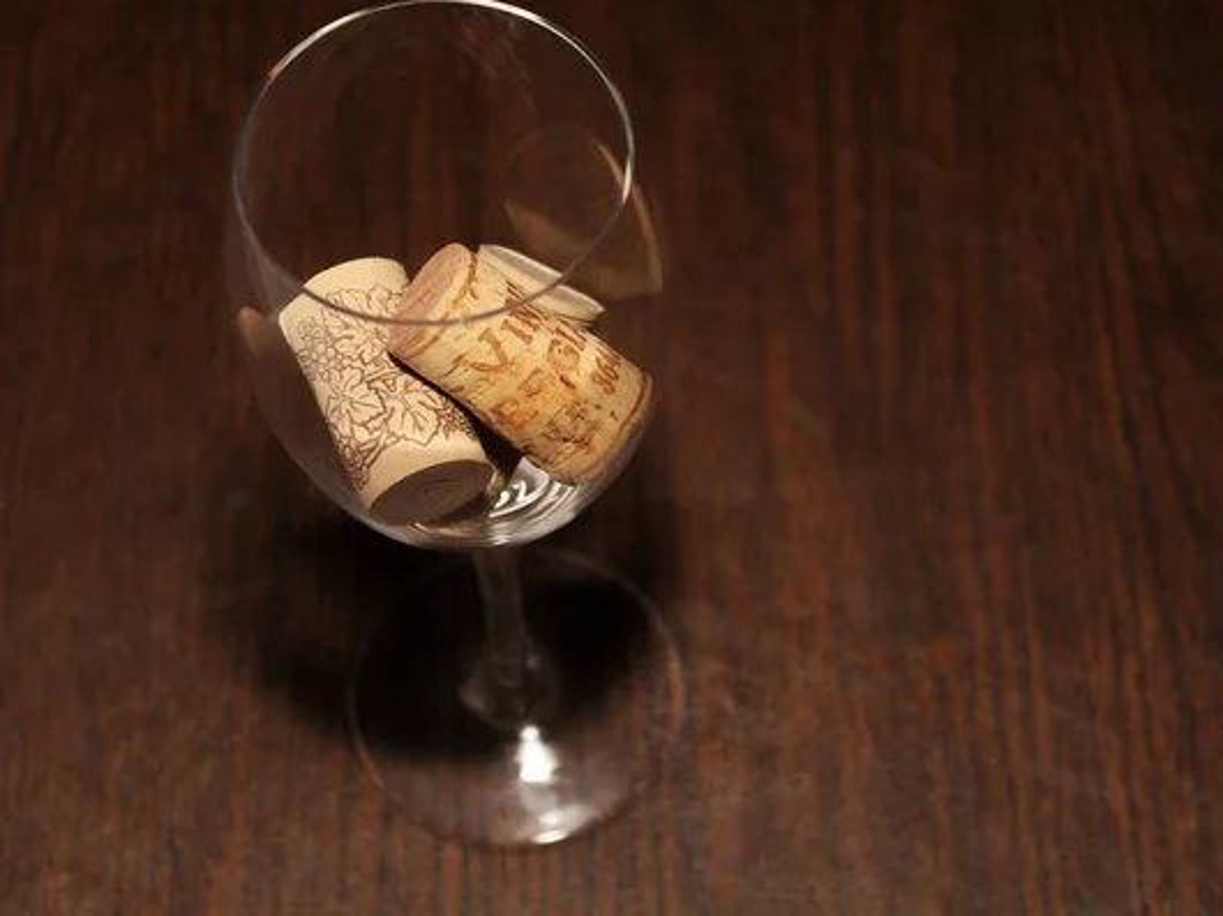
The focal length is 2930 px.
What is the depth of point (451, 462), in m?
0.50
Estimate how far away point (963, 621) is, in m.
0.59
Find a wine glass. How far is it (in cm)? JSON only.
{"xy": [469, 393], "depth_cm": 50.0}
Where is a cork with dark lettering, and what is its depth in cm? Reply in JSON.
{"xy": [520, 368], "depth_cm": 49.8}
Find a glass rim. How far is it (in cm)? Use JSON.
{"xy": [388, 10], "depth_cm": 52.9}
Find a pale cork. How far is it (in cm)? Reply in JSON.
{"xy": [381, 400], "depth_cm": 50.0}
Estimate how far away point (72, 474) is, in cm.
60.0
